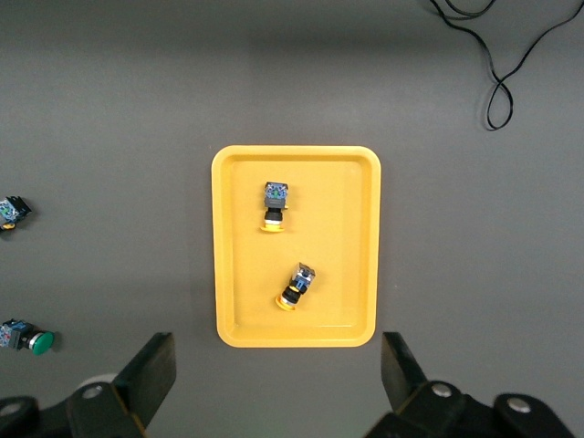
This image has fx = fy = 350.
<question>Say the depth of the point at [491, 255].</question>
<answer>606 mm</answer>
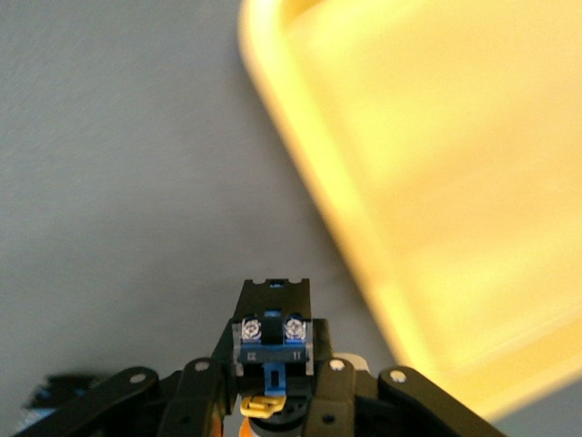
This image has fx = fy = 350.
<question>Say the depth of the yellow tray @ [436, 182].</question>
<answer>224 mm</answer>
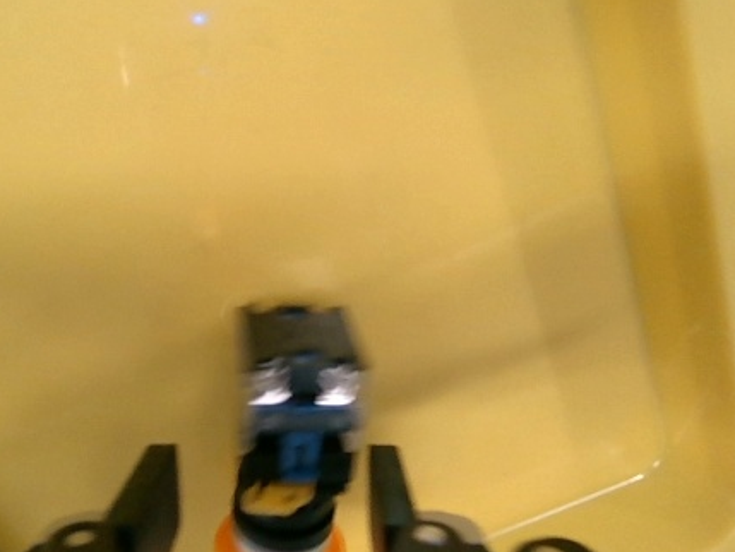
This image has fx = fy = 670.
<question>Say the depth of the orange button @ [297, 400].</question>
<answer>156 mm</answer>
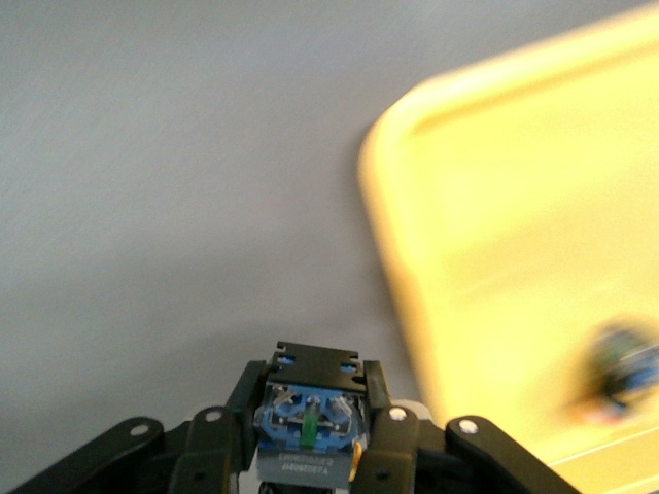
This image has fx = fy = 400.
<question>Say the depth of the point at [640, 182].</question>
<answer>264 mm</answer>
